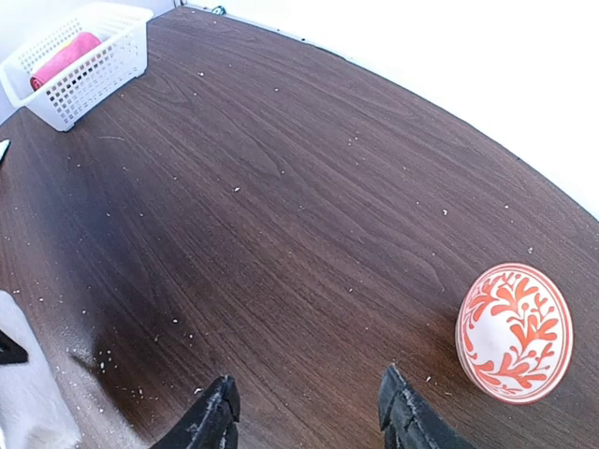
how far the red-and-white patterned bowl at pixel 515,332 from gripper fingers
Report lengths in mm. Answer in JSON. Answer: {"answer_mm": 240}
